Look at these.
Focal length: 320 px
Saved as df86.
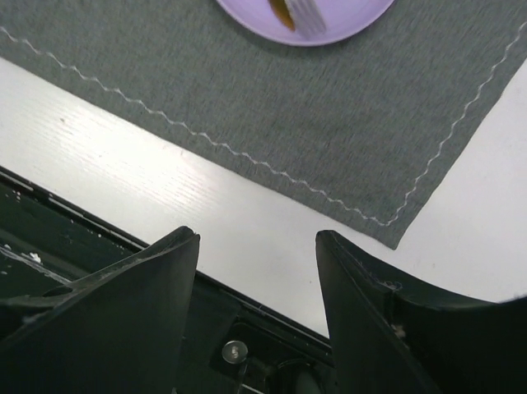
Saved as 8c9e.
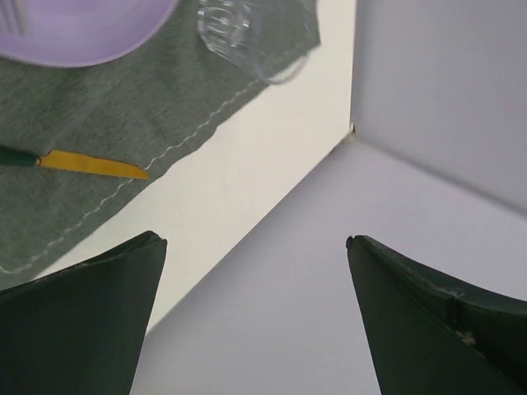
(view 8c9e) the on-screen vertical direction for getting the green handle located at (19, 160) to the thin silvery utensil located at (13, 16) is up
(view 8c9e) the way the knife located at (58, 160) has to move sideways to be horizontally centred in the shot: right.
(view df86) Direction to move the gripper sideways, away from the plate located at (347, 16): left.
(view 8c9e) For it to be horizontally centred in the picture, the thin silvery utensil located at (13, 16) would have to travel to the right.
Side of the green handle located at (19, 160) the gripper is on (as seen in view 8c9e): right
